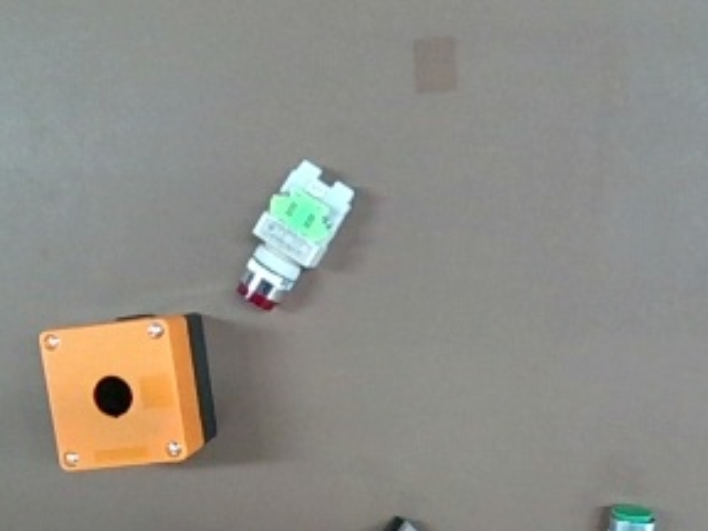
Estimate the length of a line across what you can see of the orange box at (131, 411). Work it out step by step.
Physical size ~ 7.6 cm
Opposite edges: (119, 319), (138, 463)
Apparent size = sqrt((138 - 119)**2 + (463 - 319)**2) = 145 px
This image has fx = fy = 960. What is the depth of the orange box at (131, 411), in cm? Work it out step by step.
Distance from the camera = focal length * physical size / apparent size = 960 * 7.6 / 145 = 50.3 cm
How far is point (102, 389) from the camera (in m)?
0.504
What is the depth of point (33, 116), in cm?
54.7
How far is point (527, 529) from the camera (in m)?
0.570
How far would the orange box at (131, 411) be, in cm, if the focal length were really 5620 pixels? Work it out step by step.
Distance from the camera = focal length * physical size / apparent size = 5620 * 7.6 / 145 = 294.6 cm
